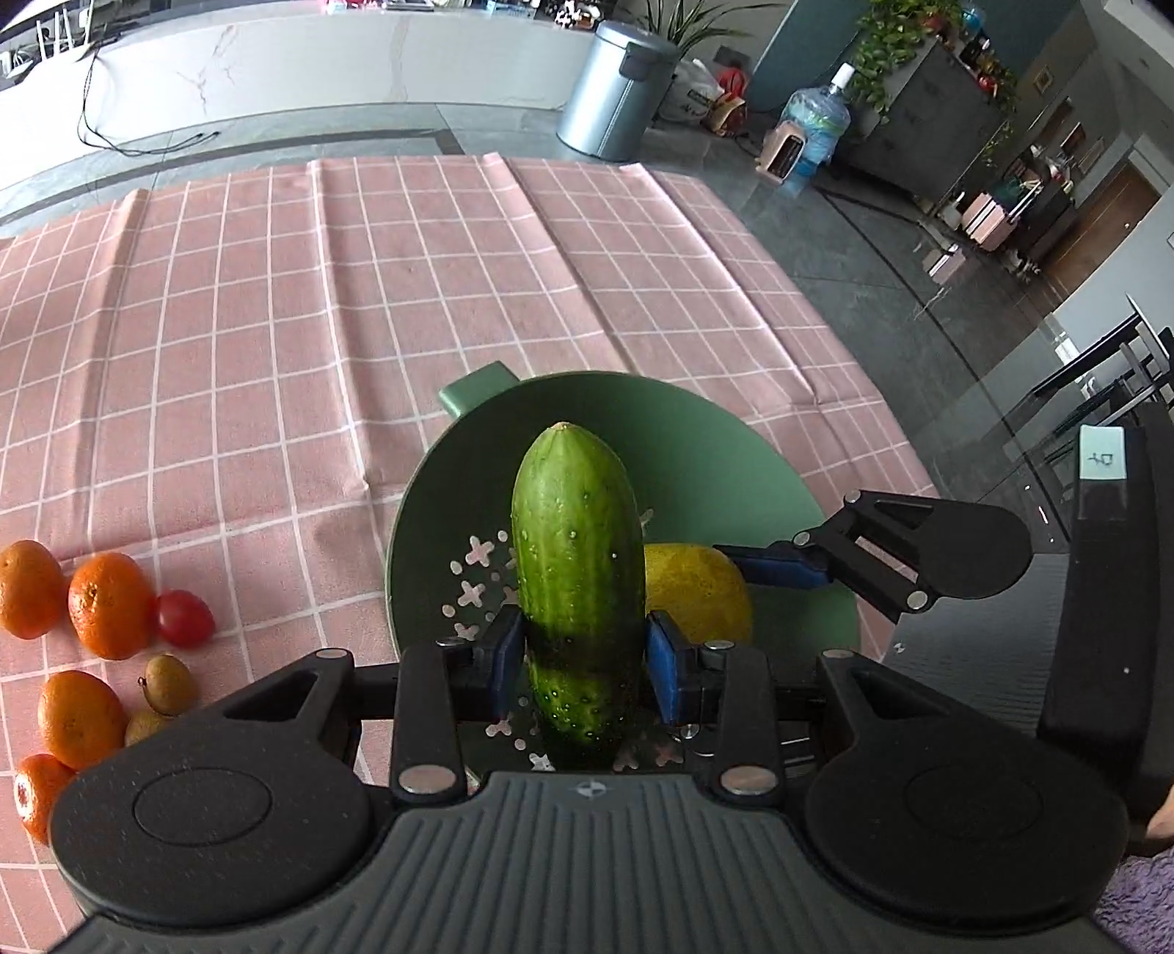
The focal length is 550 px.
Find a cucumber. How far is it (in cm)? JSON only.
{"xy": [572, 514], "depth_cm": 11.9}
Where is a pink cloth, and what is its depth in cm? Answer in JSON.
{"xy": [226, 362], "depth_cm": 26.3}
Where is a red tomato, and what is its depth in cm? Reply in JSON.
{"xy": [185, 617], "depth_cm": 18.0}
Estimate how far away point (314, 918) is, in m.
0.035
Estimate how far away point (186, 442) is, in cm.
23.3
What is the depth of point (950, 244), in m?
2.647
